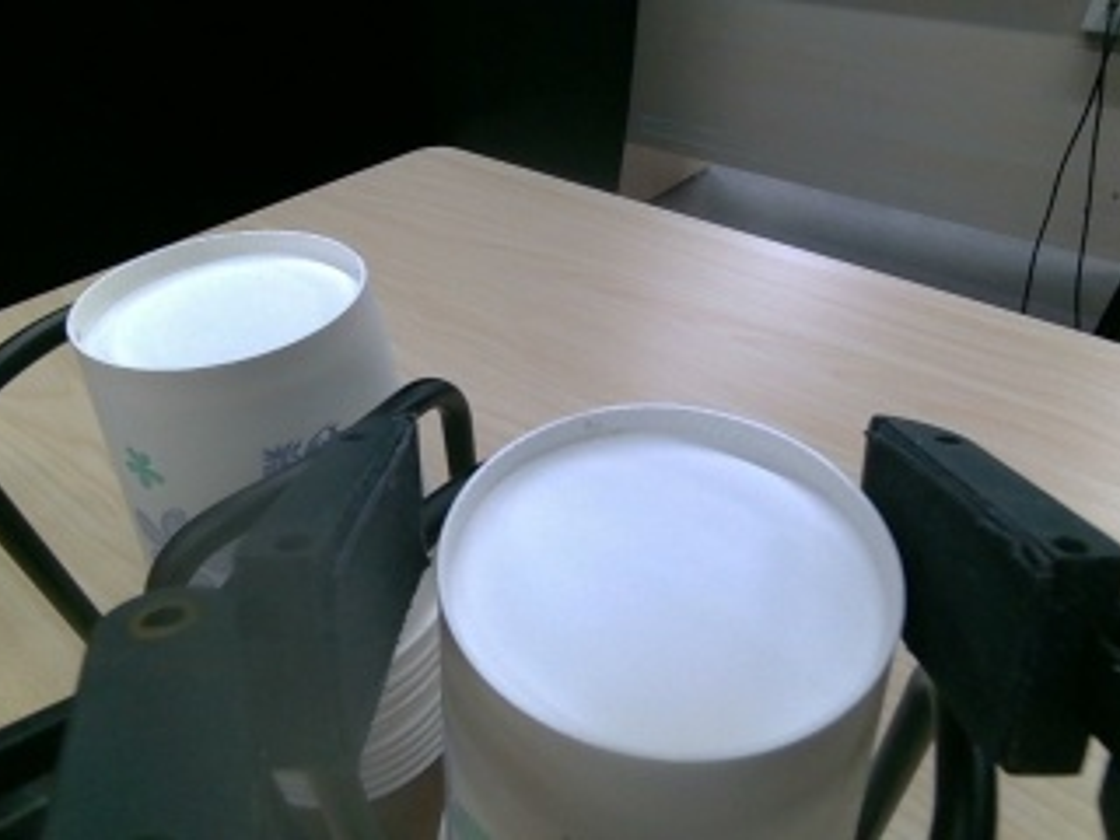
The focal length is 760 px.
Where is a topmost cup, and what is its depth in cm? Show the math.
Location: (670, 593)
Opposite edges: (442, 621), (901, 621)
Apparent size = 901 - 442 = 459 px
Actual size ≈ 4.6 cm
Distance = focal length × actual size / apparent size = 760 × 4.6 / 459 = 7.6 cm
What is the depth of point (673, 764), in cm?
6.5
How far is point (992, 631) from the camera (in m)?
0.073
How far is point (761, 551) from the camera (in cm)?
8.4
